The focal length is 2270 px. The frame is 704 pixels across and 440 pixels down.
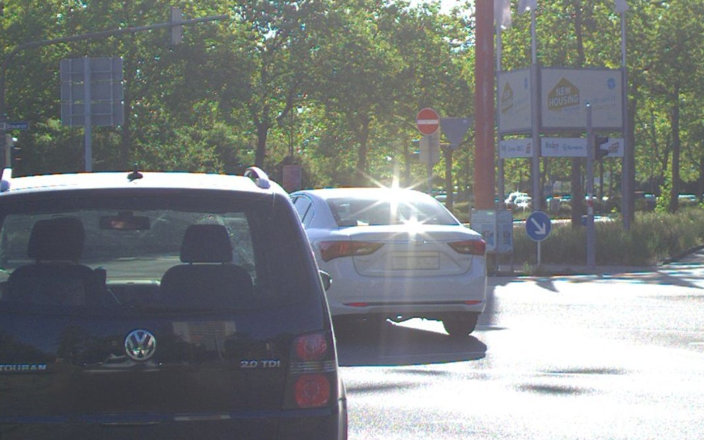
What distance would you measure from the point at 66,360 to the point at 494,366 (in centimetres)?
1108

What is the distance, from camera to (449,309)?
20773 mm

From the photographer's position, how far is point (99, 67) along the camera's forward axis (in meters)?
66.3

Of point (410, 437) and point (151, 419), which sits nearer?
point (151, 419)

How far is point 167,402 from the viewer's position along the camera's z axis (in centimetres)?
842

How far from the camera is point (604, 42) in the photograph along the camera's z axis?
62.6m

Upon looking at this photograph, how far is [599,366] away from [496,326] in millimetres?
2517

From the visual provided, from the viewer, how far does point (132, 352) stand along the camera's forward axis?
8329 mm

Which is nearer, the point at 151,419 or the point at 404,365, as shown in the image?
the point at 151,419

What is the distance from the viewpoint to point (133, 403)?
8.35 metres

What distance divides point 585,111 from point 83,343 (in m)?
47.6

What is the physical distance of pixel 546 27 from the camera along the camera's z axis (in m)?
62.8

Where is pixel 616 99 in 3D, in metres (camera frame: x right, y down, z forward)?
(6.56, -2.97, 56.06)

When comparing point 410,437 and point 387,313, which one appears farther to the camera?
point 387,313

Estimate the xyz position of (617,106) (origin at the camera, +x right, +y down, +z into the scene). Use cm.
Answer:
(658, -279, 5607)

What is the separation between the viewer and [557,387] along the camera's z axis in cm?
1704

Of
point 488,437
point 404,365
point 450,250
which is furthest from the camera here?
point 450,250

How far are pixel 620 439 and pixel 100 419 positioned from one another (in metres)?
5.84

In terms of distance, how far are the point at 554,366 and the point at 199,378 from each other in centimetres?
1088

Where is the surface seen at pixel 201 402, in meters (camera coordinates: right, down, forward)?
(-0.56, 0.67, 8.42)

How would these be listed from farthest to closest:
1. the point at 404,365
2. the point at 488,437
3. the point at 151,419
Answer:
the point at 404,365, the point at 488,437, the point at 151,419

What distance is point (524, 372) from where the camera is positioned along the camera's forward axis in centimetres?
1835

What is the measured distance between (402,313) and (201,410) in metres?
12.2
